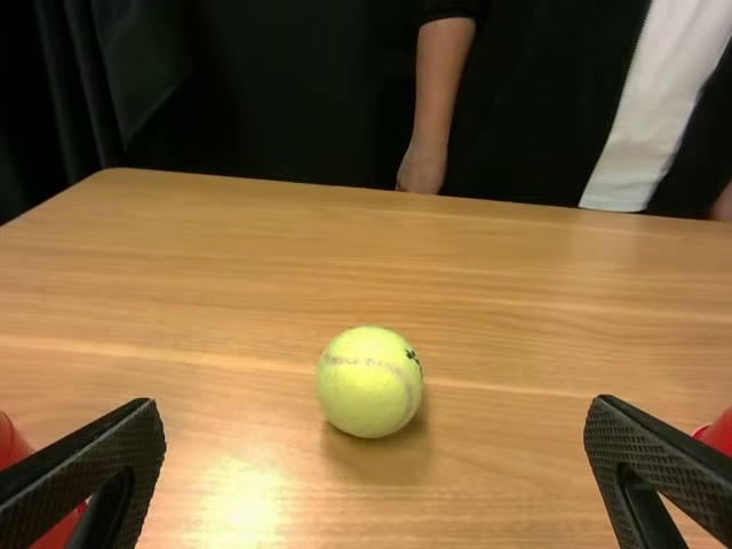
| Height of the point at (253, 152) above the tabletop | 2 cm |
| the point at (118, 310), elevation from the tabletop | 0 cm |
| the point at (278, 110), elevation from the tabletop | 8 cm |
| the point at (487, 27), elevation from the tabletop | 21 cm |
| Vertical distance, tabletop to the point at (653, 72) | 17 cm |
